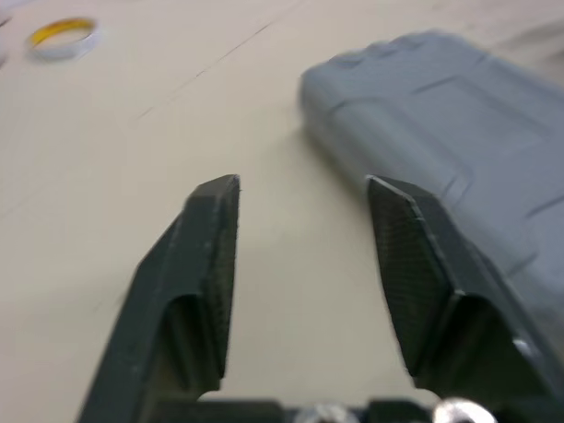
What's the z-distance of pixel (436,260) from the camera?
Approx. 0.061 metres.
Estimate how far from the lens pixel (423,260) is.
Approx. 0.063 metres.
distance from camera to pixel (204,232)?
Approx. 0.066 metres.
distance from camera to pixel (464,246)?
Approx. 0.063 metres.
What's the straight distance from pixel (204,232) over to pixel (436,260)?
Approx. 0.041 metres.
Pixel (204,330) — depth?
Approx. 0.062 metres.
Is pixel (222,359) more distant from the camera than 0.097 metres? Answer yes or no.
No.
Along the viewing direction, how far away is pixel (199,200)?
Approx. 0.074 metres.
